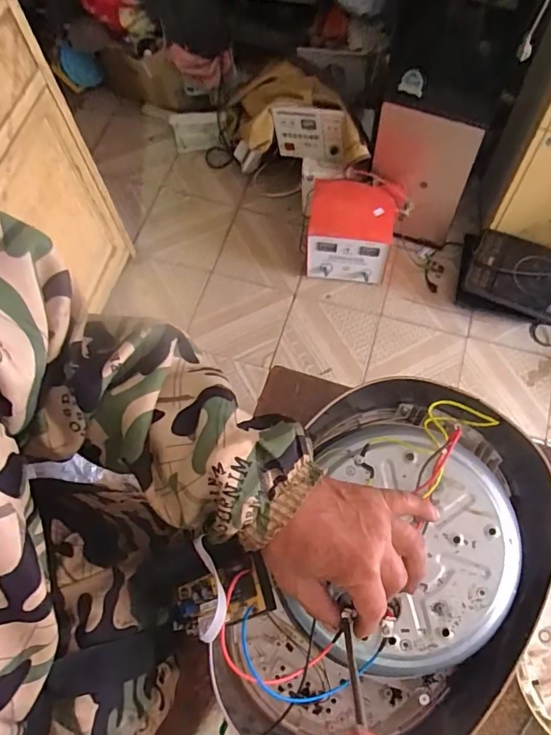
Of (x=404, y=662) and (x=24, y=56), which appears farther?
(x=24, y=56)

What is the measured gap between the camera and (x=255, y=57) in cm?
152.9

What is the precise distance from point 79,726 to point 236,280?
56.31 inches

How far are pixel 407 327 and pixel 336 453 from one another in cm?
118.6

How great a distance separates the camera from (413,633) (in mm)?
352

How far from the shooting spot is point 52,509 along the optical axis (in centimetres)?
40.9

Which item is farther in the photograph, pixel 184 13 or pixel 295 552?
pixel 184 13

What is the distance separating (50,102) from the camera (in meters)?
1.205

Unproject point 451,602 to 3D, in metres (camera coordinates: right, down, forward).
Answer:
(0.146, 0.195, 0.357)

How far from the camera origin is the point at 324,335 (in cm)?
155.4

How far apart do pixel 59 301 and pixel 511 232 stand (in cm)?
157.5

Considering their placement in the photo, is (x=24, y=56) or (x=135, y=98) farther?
(x=135, y=98)

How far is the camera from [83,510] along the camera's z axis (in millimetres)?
429

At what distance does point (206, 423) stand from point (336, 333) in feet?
4.136

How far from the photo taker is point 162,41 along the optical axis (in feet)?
5.042

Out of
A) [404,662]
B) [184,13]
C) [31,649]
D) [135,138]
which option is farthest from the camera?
[135,138]

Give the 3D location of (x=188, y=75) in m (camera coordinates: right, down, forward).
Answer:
(-0.241, -0.828, 1.603)

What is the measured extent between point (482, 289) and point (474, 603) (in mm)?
1322

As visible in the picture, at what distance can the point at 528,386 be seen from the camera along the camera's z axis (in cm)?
143.1

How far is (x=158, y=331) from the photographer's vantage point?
0.364m

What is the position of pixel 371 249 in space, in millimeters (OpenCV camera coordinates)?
(291, -323, 1454)

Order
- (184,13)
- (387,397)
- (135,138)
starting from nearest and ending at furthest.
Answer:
(387,397), (184,13), (135,138)

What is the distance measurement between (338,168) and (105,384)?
4.299 ft
